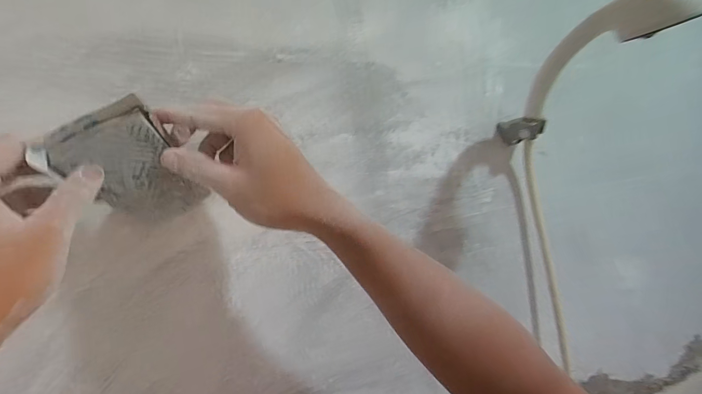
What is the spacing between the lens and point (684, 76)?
0.250m

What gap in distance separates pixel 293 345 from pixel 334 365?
0.064 meters

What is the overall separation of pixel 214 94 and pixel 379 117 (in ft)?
0.640

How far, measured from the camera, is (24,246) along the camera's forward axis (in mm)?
198

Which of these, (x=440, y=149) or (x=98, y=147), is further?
(x=440, y=149)

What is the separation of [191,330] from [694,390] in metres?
1.002

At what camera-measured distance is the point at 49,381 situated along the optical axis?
320mm

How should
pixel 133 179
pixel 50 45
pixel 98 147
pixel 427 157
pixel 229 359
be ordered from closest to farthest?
pixel 98 147, pixel 133 179, pixel 50 45, pixel 229 359, pixel 427 157

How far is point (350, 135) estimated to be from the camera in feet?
1.388

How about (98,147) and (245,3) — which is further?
(245,3)

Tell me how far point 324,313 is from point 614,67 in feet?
1.427

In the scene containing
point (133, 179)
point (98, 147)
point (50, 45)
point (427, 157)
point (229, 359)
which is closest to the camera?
point (98, 147)

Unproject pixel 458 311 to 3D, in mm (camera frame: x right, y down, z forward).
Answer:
(88, 93, 276)

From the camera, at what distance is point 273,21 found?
378 millimetres

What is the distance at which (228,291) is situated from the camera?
378 millimetres

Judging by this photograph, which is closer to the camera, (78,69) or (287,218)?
(287,218)

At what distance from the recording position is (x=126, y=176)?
265 millimetres

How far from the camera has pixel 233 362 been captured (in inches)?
14.93

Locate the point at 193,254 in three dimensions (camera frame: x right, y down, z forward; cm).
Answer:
(-16.9, 6.2, 36.5)

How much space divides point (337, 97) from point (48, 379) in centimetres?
40.8

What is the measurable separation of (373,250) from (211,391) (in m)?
0.264

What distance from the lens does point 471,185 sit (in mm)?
492

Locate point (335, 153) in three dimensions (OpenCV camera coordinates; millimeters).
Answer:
(-19, -53, 417)
